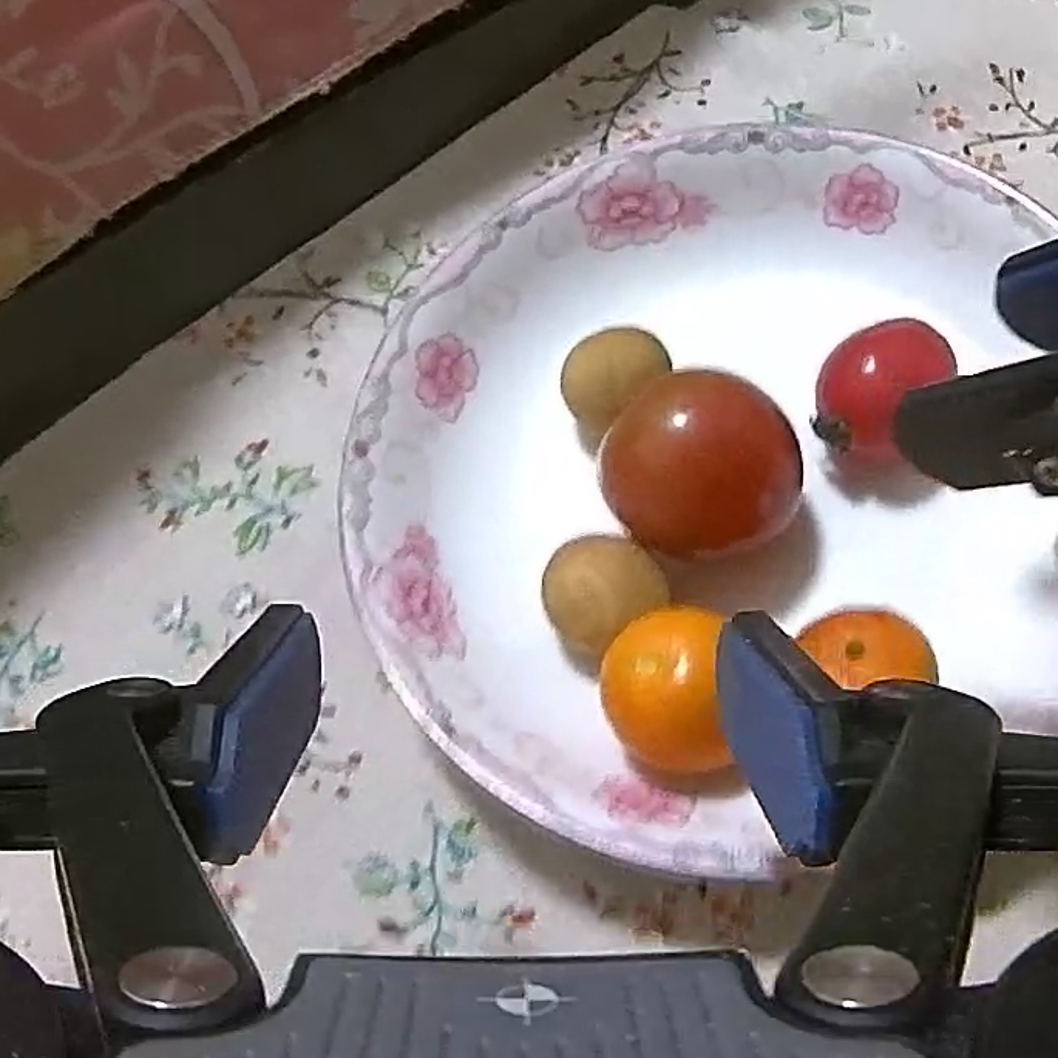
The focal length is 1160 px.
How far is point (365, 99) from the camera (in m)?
0.30
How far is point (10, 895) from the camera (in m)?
0.23
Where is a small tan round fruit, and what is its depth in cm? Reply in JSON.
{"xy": [601, 583], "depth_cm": 22.5}
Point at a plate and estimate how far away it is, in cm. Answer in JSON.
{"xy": [756, 249], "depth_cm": 28.7}
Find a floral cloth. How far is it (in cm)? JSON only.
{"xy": [145, 527], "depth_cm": 28.7}
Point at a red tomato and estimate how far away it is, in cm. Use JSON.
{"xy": [703, 457], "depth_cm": 22.4}
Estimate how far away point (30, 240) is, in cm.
26.8
